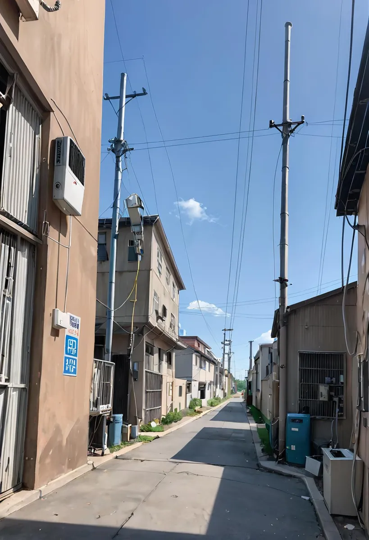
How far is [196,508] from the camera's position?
238 inches

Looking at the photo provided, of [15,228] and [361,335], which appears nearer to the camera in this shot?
[15,228]

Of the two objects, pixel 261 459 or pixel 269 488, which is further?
pixel 261 459

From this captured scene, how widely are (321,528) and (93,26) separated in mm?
9399

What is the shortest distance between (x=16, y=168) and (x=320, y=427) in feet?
27.2

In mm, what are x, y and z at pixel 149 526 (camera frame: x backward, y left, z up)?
(-5168, 411, -3043)

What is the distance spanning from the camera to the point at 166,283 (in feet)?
71.9

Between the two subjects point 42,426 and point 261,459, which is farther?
point 261,459

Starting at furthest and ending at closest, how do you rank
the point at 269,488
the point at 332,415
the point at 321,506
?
1. the point at 332,415
2. the point at 269,488
3. the point at 321,506

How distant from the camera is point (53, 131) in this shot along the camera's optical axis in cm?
667

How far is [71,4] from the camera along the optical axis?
7285mm

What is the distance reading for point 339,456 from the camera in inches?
265

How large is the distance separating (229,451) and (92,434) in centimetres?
400

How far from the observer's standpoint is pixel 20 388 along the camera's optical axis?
18.9ft

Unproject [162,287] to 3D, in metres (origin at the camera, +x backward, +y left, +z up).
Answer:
(-20.47, 1.02, -0.84)

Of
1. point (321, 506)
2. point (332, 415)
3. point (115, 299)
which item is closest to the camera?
point (321, 506)

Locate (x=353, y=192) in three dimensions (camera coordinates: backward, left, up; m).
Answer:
(-7.34, -2.84, 1.30)

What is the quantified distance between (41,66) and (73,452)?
6072 mm

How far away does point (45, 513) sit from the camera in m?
5.24

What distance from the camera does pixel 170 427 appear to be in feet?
60.8

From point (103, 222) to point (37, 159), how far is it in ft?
37.9

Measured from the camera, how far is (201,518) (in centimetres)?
566

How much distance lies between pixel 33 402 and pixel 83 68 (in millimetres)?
5938
